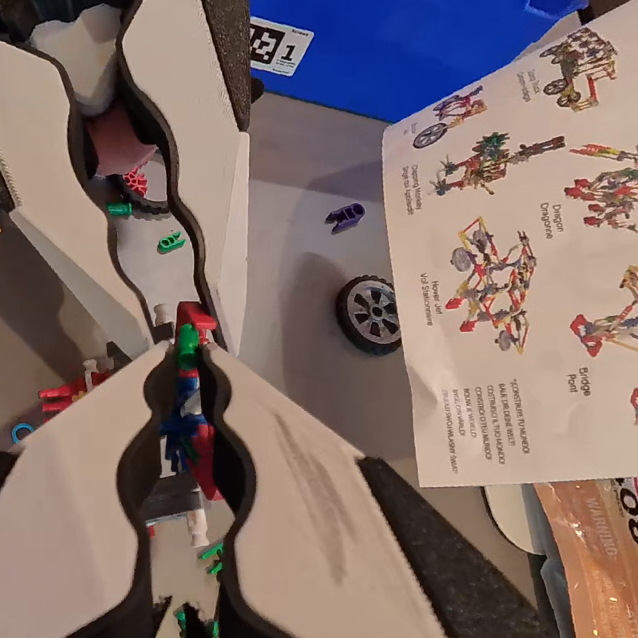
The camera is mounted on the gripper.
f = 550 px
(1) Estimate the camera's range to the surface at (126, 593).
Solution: approximately 2.5 in
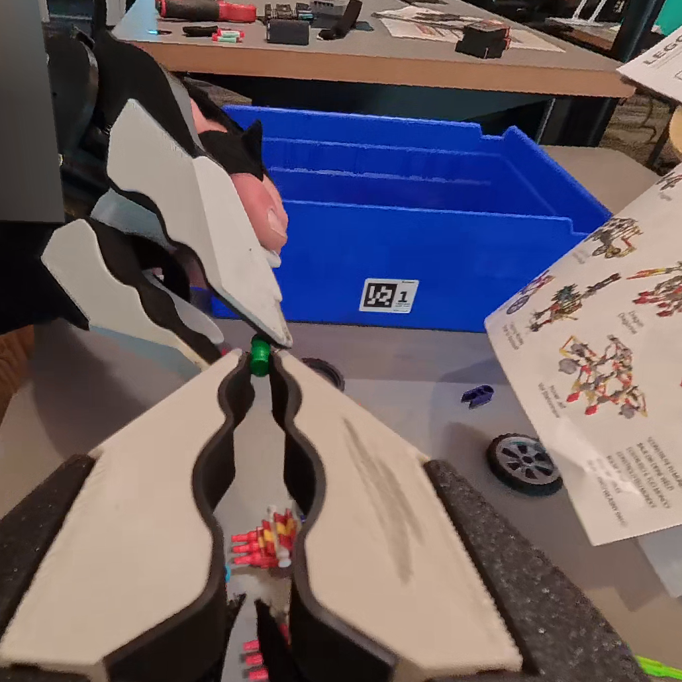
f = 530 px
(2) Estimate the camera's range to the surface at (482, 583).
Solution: approximately 2.9 in
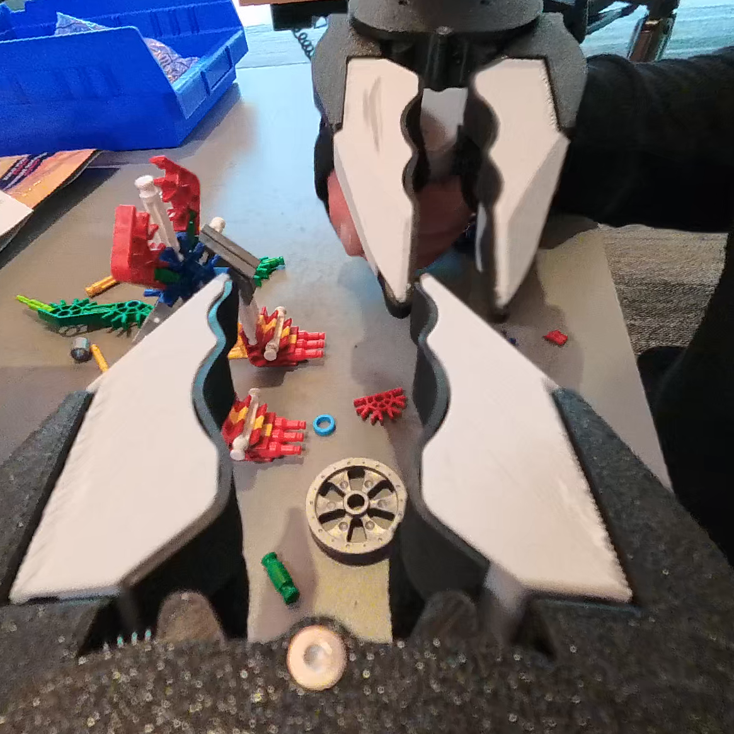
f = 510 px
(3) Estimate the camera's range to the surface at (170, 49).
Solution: approximately 19.8 in
